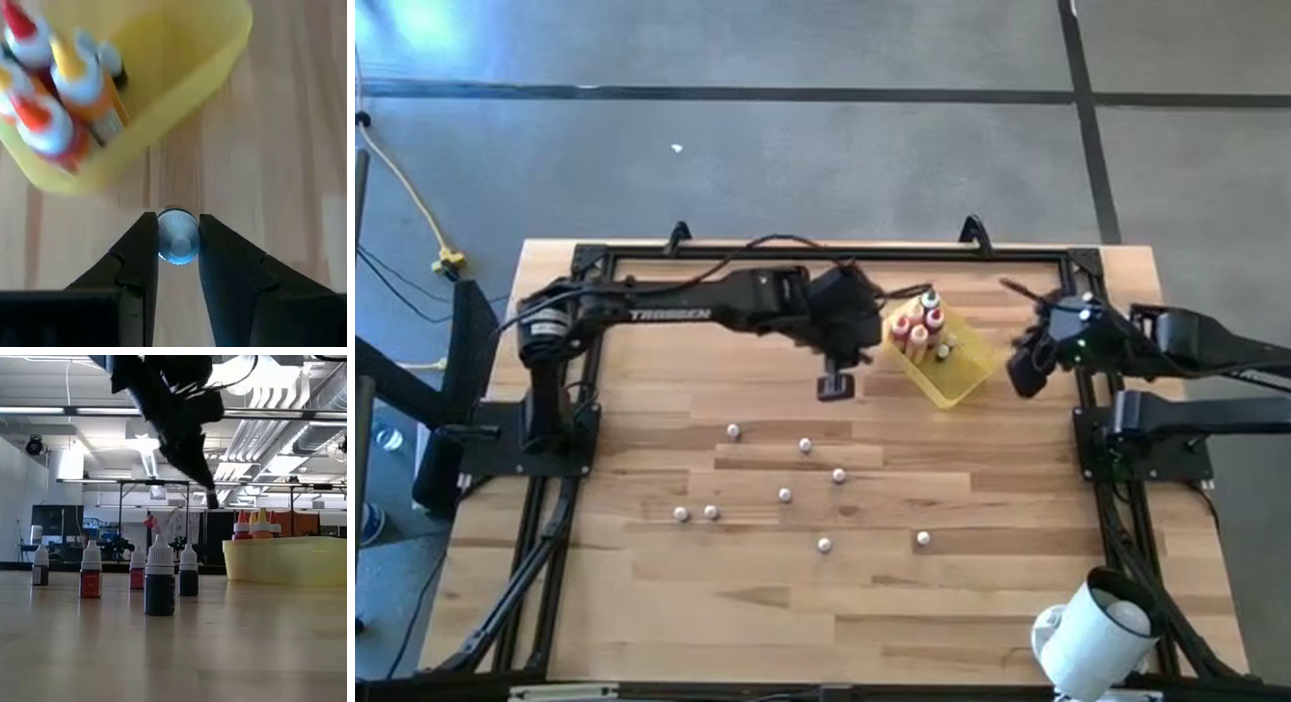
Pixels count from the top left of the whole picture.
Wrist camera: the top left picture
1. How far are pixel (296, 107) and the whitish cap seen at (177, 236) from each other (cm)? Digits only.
21.0
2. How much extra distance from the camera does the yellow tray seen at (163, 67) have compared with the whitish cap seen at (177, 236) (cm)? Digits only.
18.6
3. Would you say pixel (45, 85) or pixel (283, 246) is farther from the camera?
pixel (283, 246)
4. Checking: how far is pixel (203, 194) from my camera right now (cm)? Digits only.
25.2
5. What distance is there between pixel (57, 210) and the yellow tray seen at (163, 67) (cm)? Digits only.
15.8
